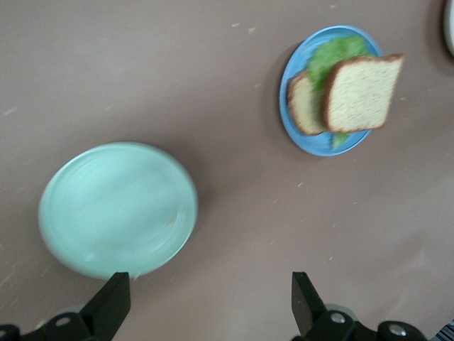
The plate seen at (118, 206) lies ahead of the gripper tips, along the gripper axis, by 23.0 cm.
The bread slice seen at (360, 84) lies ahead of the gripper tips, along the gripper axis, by 27.8 cm.
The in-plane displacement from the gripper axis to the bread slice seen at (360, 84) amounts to 21.4 cm right and 17.7 cm up.
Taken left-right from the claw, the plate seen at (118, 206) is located 14.9 cm left.
